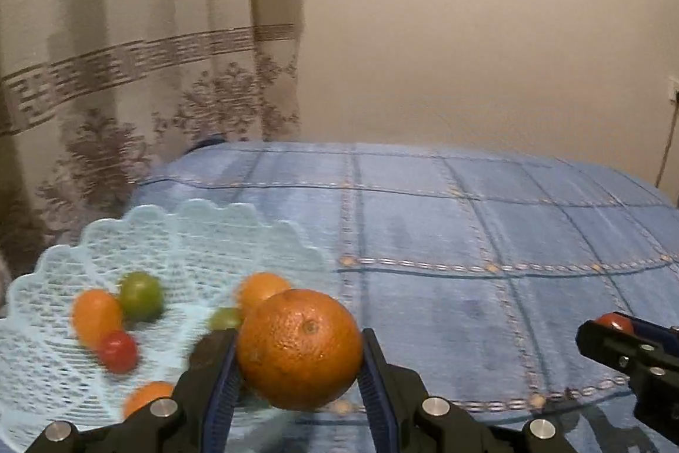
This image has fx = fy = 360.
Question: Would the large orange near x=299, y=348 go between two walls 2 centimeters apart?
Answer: no

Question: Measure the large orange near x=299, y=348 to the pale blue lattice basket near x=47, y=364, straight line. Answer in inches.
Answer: approximately 7.5 inches

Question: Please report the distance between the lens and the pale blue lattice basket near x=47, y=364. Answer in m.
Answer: approximately 0.185 meters

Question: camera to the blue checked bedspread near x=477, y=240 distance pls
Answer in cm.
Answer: approximately 31.2 centimeters

